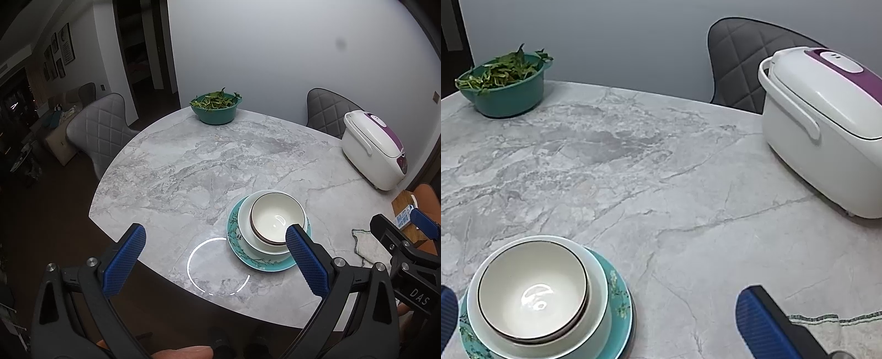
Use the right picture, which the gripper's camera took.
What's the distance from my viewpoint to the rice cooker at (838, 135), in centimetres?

About 43.0 cm.

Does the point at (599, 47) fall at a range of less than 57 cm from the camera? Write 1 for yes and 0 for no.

0

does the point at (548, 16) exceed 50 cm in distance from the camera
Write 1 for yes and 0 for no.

1

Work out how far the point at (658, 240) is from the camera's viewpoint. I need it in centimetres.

The camera is 46.1 cm from the point at (658, 240).

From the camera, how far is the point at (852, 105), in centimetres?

Looks like 41.1 cm.

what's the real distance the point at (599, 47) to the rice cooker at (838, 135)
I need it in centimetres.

roughly 86.1 cm

